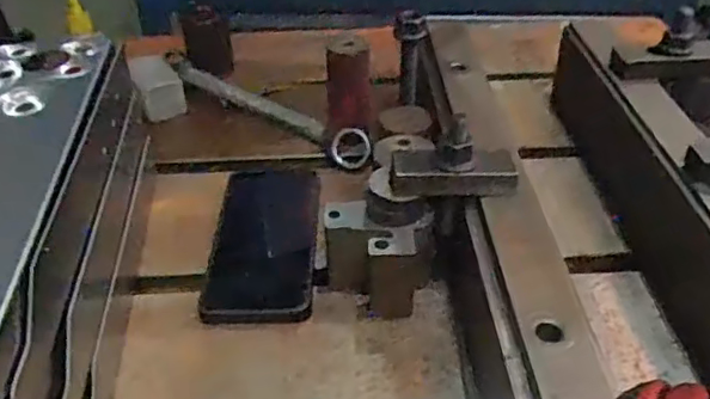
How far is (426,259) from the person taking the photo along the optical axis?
0.463 metres

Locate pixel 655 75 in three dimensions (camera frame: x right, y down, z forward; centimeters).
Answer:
(25.1, -10.3, 55.6)

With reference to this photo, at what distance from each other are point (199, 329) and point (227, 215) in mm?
111

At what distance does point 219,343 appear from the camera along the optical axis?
1.479 ft

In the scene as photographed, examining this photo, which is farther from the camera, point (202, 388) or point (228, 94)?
point (228, 94)

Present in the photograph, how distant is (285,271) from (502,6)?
876 millimetres

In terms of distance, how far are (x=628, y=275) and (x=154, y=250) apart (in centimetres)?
35.8

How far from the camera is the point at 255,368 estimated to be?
435 millimetres

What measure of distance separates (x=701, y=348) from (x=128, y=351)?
39.8cm

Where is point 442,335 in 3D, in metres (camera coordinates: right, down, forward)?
(0.059, 0.092, 0.450)

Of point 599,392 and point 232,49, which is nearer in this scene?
point 599,392

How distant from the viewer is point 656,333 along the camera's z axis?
44.5 centimetres

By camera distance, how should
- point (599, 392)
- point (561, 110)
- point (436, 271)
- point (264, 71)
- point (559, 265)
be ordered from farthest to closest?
point (264, 71) > point (561, 110) > point (436, 271) > point (559, 265) > point (599, 392)

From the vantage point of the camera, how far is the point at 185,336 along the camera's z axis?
45.5 cm

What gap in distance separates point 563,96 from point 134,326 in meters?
0.462

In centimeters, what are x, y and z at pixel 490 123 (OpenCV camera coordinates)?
(10.3, -5.8, 50.5)

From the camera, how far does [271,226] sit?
52.5 centimetres

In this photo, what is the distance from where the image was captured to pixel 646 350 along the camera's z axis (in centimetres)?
43.4

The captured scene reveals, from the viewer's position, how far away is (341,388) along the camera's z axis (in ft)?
1.379

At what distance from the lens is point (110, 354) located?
445mm

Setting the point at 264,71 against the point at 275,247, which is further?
the point at 264,71

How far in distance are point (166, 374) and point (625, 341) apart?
0.303 m

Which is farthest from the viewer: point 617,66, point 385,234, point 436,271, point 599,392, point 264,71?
point 264,71
